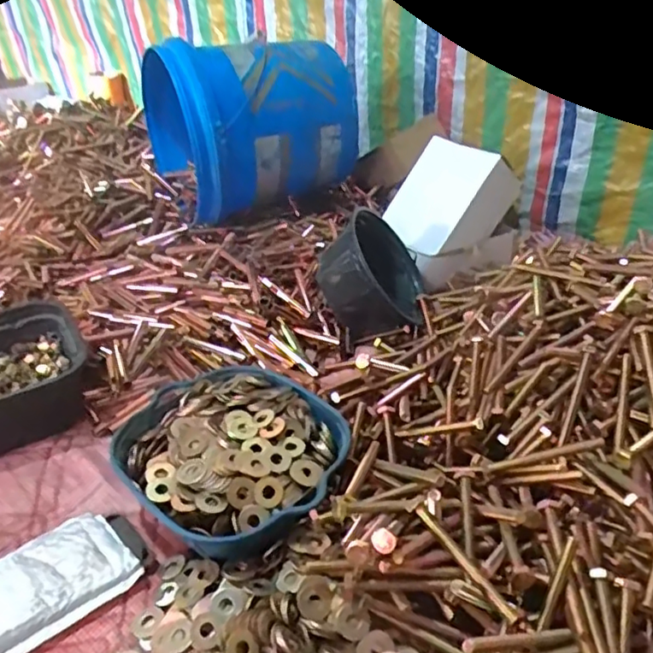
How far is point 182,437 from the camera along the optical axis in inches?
21.51

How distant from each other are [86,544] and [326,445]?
0.22 meters

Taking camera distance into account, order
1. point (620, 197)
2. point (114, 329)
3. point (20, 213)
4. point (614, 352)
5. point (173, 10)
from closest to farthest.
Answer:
point (614, 352)
point (114, 329)
point (620, 197)
point (20, 213)
point (173, 10)

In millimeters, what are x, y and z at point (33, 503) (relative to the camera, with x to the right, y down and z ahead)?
(-271, 164, 566)

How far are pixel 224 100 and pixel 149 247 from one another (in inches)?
10.26

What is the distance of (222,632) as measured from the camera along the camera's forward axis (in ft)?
1.43

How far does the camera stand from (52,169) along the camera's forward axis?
3.974ft

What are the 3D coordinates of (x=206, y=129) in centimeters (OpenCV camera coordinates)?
(-16.1, -26.5, 82.0)

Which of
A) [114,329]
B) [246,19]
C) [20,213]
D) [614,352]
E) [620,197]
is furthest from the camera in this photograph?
[246,19]

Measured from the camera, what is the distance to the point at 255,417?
22.31 inches

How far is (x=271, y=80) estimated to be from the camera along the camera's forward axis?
2.950ft

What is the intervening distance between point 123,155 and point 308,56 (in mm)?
454

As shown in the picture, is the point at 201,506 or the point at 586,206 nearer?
the point at 201,506

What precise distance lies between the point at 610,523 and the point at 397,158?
0.74m

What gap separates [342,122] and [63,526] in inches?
27.25

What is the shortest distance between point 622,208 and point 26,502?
92.9cm

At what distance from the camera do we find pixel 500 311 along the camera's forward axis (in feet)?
2.26

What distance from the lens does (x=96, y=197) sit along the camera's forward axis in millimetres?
1052

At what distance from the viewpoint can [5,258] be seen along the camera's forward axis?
102.1 centimetres

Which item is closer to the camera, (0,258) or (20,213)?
(0,258)

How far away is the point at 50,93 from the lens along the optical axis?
2107 mm

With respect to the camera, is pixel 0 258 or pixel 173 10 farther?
pixel 173 10

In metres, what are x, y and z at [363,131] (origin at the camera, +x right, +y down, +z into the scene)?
(0.076, -0.399, 1.248)
